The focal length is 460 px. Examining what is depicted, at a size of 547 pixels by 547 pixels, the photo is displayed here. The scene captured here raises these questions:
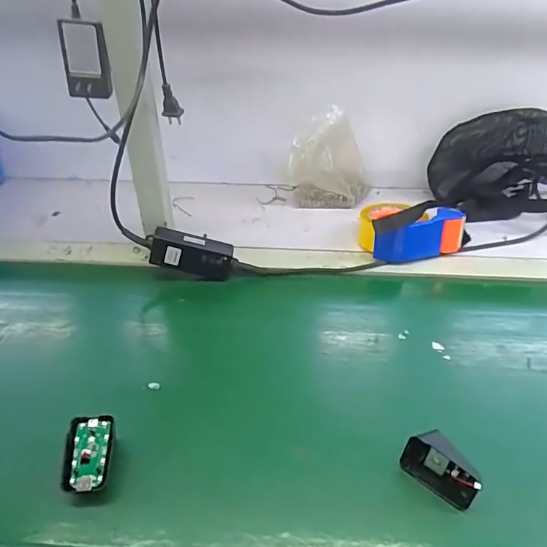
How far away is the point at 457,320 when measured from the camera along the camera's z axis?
0.619 m

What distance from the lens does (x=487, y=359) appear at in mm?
566

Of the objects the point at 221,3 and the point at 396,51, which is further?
the point at 396,51

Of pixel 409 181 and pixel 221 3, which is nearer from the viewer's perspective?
pixel 221 3

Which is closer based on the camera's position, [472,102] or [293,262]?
[293,262]

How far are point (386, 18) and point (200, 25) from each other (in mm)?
372

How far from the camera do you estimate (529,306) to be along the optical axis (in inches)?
25.11

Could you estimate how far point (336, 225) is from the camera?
0.810 metres

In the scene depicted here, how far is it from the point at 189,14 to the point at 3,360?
1.994 feet

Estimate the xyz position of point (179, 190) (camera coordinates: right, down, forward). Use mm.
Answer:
(-181, -160, 880)

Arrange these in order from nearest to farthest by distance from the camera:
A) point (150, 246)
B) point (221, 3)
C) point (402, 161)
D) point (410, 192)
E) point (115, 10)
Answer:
point (115, 10) → point (150, 246) → point (221, 3) → point (410, 192) → point (402, 161)

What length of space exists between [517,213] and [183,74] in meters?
0.653

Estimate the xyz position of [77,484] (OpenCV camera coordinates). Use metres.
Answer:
(-0.178, 0.191, 0.414)

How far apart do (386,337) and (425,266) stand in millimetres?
187

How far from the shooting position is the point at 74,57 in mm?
538

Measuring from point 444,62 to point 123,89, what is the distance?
67.2 centimetres

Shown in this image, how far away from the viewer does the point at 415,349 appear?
1.887 ft

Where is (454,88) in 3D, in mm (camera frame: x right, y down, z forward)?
(376, -385, 949)

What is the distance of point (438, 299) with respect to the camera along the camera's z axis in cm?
66.2

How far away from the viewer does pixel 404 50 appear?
3.034ft

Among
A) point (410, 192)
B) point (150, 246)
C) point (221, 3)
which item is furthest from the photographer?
point (410, 192)

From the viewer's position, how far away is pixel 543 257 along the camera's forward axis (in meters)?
0.727

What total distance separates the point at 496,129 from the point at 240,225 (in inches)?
18.88
